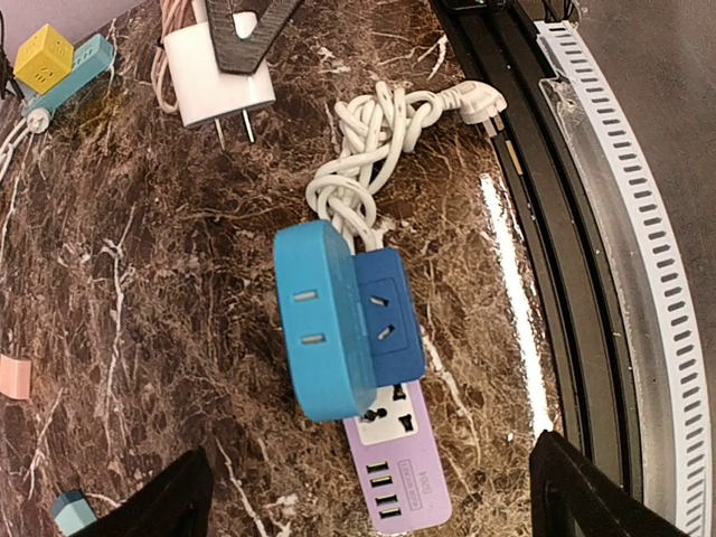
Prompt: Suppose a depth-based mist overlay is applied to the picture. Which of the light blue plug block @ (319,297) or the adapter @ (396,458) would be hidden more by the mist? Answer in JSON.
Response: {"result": "the adapter"}

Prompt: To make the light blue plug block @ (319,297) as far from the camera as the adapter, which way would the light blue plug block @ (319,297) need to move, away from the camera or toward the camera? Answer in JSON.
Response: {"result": "away from the camera"}

